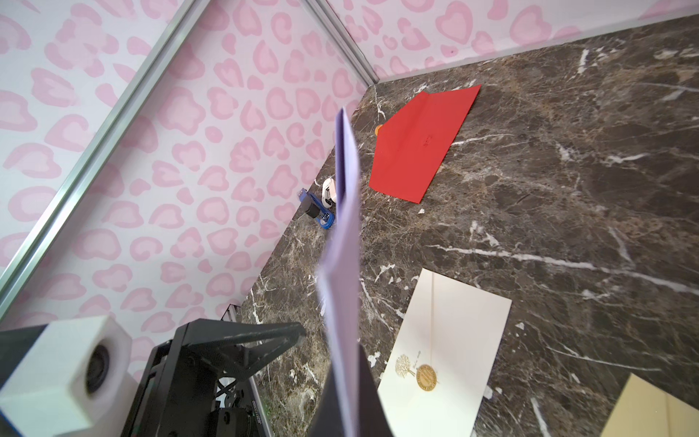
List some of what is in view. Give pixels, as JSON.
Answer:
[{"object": "envelope", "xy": [346, 227]}]

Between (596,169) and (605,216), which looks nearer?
(605,216)

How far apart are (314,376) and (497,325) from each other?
282mm

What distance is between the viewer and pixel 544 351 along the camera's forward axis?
9.02 inches

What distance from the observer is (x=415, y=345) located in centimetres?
30.9

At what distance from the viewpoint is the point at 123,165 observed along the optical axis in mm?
496

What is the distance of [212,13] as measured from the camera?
1.654 feet

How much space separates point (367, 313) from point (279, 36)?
23.96 inches

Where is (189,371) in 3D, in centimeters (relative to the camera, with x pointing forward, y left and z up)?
(15.4, 10.0, -9.0)

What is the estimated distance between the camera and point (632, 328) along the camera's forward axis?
200 millimetres

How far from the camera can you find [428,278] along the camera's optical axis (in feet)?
1.093

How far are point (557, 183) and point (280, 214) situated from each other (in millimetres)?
606

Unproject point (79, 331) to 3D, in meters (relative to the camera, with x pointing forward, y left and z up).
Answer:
(0.092, 0.100, -0.039)

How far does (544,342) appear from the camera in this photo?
232mm

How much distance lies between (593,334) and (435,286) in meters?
0.147

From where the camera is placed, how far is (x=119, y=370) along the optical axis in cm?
10.5

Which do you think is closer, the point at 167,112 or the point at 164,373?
the point at 164,373

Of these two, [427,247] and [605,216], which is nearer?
[605,216]
